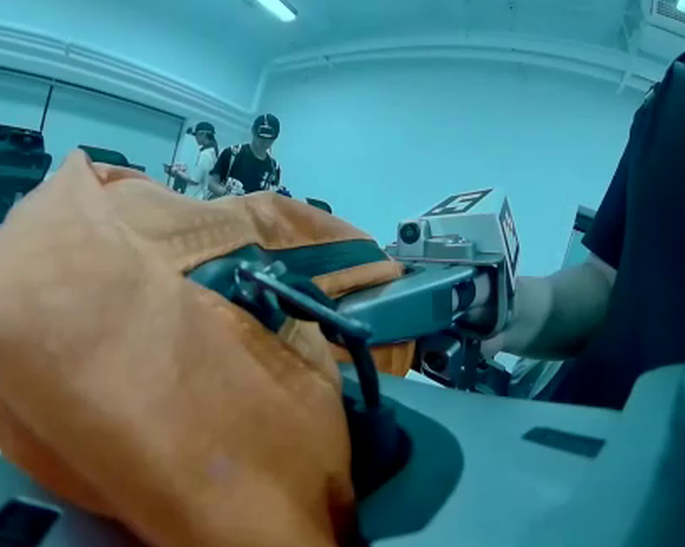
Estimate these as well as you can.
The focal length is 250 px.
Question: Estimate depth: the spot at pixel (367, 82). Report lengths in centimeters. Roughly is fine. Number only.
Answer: 217

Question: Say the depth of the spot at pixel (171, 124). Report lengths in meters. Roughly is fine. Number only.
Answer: 2.45

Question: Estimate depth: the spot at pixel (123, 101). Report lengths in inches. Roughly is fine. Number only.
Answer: 73

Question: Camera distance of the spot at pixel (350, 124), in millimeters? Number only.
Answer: 2289

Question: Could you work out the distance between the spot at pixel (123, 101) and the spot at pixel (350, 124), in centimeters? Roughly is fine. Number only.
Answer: 276

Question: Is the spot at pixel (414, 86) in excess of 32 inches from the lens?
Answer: yes

